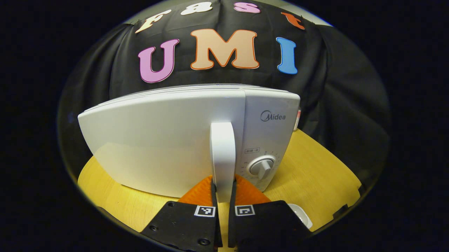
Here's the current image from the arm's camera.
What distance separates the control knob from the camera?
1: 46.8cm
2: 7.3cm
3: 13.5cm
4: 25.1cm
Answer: 3
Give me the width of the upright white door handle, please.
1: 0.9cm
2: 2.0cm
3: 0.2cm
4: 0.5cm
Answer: 2
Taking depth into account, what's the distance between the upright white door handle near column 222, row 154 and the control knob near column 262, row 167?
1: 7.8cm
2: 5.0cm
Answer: 1
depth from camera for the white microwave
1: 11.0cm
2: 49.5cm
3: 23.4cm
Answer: 1
